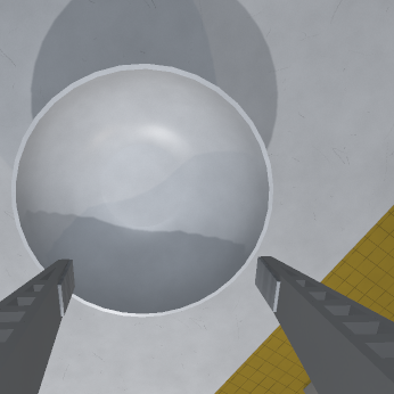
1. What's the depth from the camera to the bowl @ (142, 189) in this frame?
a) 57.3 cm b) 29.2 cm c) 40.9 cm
b)
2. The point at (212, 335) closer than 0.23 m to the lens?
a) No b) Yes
a)
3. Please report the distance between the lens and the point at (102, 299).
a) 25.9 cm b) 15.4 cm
a)
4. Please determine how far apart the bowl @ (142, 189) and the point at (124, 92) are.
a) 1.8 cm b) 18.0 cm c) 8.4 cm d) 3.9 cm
c)
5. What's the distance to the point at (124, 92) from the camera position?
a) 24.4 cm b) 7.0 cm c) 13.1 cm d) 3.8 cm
a)
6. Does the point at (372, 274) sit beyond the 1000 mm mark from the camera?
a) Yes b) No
a)
